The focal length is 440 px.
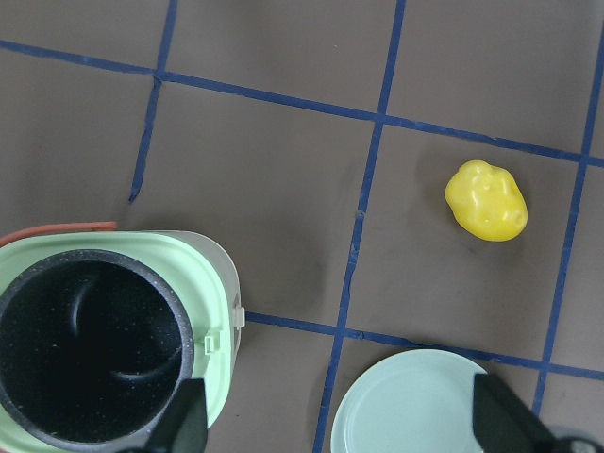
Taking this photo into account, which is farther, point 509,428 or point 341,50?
point 341,50

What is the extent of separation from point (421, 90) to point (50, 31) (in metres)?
0.394

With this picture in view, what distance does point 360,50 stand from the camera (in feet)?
1.522

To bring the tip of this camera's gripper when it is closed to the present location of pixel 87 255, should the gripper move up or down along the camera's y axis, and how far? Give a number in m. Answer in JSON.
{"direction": "up", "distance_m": 0.040}

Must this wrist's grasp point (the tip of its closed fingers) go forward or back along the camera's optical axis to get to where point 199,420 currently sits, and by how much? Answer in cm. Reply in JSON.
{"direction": "back", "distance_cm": 2.3}

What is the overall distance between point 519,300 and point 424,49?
292 millimetres

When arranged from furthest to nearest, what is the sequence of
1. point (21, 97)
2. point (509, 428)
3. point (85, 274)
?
point (21, 97) > point (85, 274) > point (509, 428)

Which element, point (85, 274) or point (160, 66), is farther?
point (160, 66)

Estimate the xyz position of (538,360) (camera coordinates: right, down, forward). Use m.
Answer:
(0.255, 0.152, 0.481)

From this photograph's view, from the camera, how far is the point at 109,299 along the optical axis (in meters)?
0.399

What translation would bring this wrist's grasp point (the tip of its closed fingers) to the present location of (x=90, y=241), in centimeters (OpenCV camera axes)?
(-15.7, -4.8, 13.3)

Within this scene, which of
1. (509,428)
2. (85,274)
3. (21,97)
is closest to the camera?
(509,428)

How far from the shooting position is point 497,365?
0.479 metres

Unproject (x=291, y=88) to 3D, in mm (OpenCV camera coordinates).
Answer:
(-18, -144, 463)

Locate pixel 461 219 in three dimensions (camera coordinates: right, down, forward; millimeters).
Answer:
(157, -4, 445)

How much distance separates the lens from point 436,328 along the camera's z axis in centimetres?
47.5

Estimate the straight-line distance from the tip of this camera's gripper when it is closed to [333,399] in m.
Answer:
0.340

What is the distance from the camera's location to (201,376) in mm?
293

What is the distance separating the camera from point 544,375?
1.579ft

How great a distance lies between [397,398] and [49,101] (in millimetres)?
483

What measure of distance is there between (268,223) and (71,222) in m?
0.206

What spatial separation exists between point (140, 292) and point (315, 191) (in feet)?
0.659

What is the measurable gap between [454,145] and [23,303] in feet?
1.363

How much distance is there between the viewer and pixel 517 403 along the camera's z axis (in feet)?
0.407

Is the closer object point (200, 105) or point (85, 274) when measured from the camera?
point (85, 274)

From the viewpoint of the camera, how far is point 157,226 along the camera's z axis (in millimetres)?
461

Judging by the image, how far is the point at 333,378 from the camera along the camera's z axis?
47.2cm
